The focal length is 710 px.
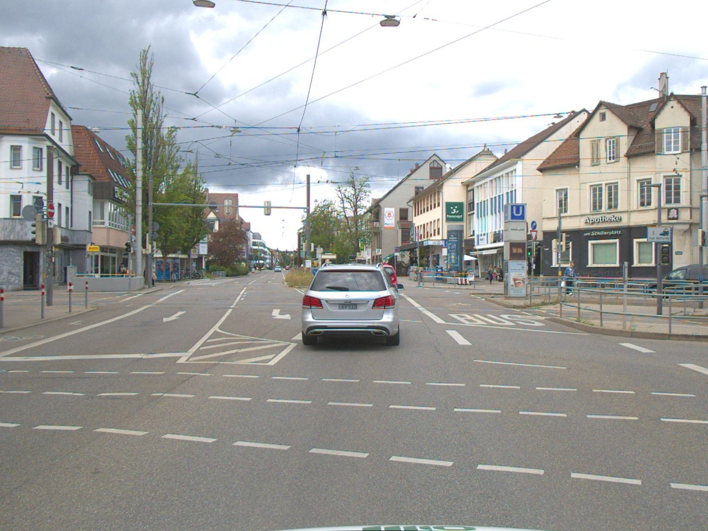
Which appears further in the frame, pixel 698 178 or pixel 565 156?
pixel 565 156

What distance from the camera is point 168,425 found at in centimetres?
677

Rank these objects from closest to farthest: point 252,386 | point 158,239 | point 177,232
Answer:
1. point 252,386
2. point 158,239
3. point 177,232

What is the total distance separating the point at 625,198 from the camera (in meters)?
48.6

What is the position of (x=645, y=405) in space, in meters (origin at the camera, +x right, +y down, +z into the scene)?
(3.24, 1.48, 7.82)

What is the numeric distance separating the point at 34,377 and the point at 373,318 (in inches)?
206

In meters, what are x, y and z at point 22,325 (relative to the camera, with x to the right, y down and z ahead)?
(-8.68, 1.49, 19.09)

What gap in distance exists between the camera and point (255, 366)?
10.7 m

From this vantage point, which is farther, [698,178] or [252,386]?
[698,178]

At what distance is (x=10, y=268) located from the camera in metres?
45.3

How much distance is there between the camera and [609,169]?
1957 inches

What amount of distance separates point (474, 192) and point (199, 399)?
69.4 metres

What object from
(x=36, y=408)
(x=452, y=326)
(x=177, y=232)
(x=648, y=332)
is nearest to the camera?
(x=36, y=408)

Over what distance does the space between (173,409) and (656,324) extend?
1462cm

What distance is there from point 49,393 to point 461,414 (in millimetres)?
4927

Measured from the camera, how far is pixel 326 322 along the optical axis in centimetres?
1217

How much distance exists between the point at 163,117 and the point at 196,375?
53.8 meters

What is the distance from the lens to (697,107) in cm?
4815

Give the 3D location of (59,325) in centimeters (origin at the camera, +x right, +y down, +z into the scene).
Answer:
(-783, 153, 1936)

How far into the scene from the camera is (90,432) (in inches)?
256

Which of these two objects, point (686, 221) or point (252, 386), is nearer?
point (252, 386)

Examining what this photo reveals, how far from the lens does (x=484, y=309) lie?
2458 centimetres

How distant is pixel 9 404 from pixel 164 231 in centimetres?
5264
